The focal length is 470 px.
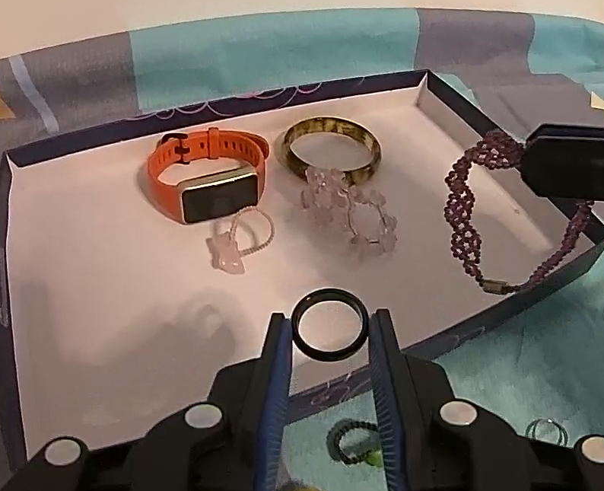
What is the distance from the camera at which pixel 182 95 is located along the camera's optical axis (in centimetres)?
33.8

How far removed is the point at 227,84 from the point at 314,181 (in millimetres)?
152

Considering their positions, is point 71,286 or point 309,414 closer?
point 309,414

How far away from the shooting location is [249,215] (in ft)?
0.811

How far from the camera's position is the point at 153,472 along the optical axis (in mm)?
67

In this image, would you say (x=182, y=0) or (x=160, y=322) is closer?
(x=160, y=322)

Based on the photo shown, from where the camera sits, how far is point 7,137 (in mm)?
298

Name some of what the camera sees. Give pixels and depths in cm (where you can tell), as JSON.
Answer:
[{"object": "amber bangle", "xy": [332, 150]}, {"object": "purple beaded bracelet", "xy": [464, 203]}, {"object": "green ring", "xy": [351, 442]}, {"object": "black ring", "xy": [329, 327]}, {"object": "orange watch", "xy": [207, 183], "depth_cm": 22.6}, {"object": "tray", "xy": [15, 294]}]

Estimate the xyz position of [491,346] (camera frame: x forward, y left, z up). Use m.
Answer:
(0.204, -0.088, -0.049)

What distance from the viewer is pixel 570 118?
1.167ft

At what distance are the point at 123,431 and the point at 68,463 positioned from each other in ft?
0.350

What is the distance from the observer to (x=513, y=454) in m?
0.067

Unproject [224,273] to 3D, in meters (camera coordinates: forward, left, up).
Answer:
(0.221, 0.037, -0.014)

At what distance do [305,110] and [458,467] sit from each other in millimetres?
261

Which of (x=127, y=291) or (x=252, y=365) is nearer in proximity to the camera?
(x=252, y=365)

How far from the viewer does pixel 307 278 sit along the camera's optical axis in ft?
0.732

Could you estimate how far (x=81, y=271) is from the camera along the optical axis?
0.212 m

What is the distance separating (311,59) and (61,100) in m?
0.202
